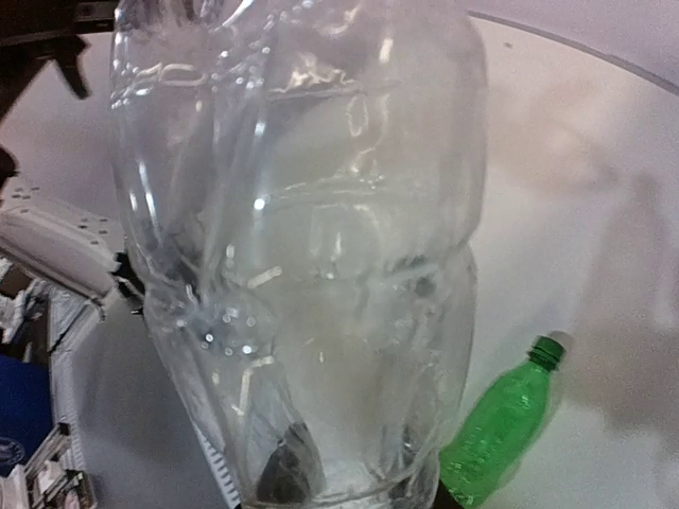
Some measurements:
Q: From this vantage point, how far off is the spot at pixel (468, 396)?
A: I'd say 31.6 cm.
Q: I need to know which of the spot at pixel (365, 198) and the spot at pixel (101, 347) is farther from the camera.
A: The spot at pixel (101, 347), I'd say.
Q: Which is further into the scene, the spot at pixel (80, 105) or the spot at pixel (520, 478)?
A: The spot at pixel (80, 105) is the more distant one.
Q: depth of the spot at pixel (77, 353)
A: 65.7 cm from the camera.
Q: How far is the spot at pixel (626, 207) from me, looking through this camera?
A: Looks like 31.8 cm.
